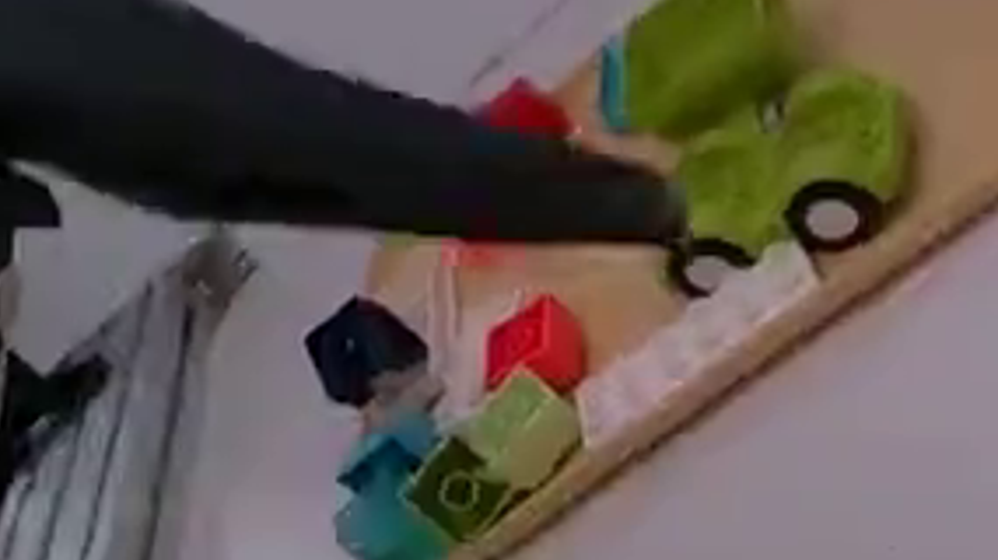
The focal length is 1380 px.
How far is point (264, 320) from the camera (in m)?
0.790
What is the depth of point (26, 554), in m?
0.709
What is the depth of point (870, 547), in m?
0.368
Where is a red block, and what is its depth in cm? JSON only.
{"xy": [544, 341], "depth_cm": 50.3}
